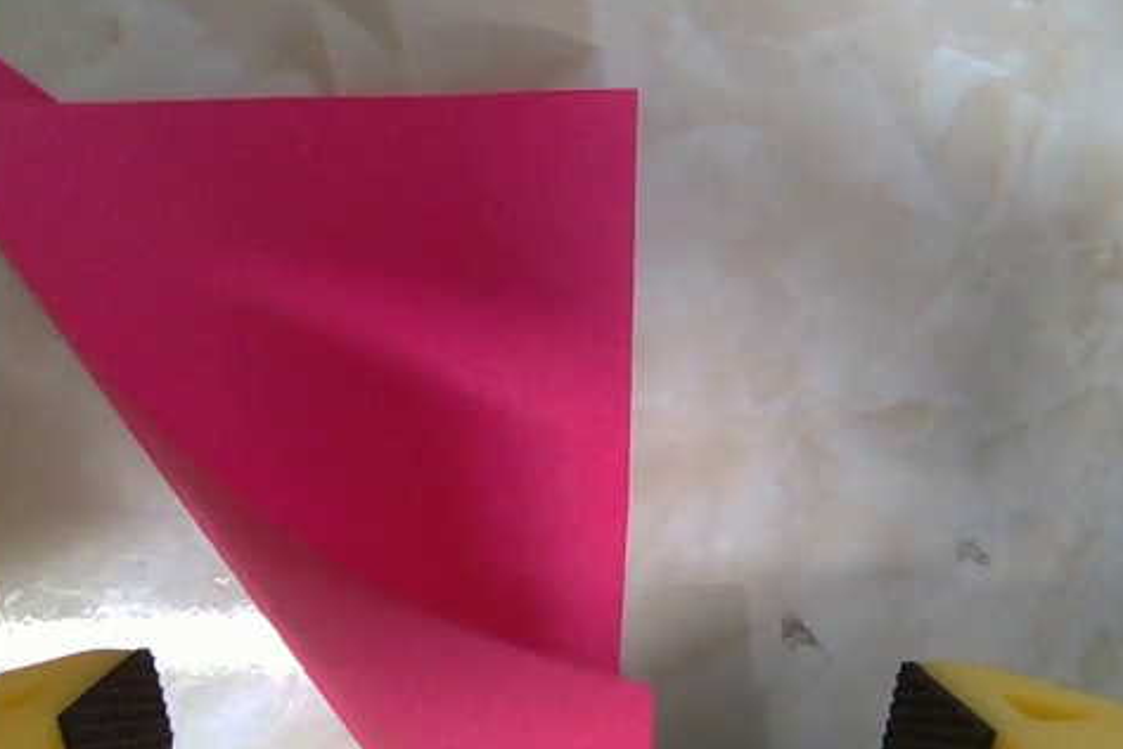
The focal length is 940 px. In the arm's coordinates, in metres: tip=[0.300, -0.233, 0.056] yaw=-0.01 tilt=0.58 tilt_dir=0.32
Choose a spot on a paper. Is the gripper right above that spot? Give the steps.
Paper: pixel (349, 306)
Where the gripper would land: (372, 543)
Gap right in the image ~ -0.001 m
Gap up in the image ~ 0.033 m
Image right, in the arm's axes = (cos(yaw), sin(yaw)) = (cos(-0.01), sin(-0.01)) = (1.000, -0.010)
Image up, in the arm's axes = (-sin(yaw), cos(yaw)) = (0.010, 1.000)
Move = gap right * image right + gap up * image up = -0.001 * (1.000, -0.010) + 0.033 * (0.010, 1.000) = (-0.001, 0.033) m
Target = tip + move = (0.300, -0.233) + (-0.001, 0.033) = (0.299, -0.200) m
Distance to move = sqrt((-0.001)**2 + 0.033**2) = 0.033 m
Lined up (within 0.02 m)? 0.033 >= 0.02, so no
